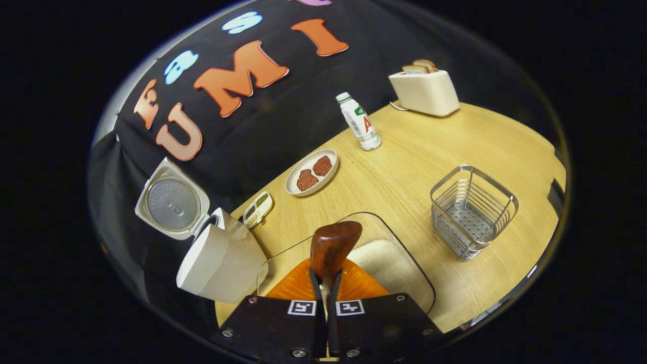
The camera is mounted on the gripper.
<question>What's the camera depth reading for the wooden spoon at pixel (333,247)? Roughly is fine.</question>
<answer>9 centimetres.</answer>
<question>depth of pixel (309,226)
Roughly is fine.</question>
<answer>39 centimetres.</answer>
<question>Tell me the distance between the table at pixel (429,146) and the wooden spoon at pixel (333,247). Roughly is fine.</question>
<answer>38 centimetres.</answer>
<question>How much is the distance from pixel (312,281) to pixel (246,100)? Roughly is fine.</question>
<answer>75 centimetres.</answer>
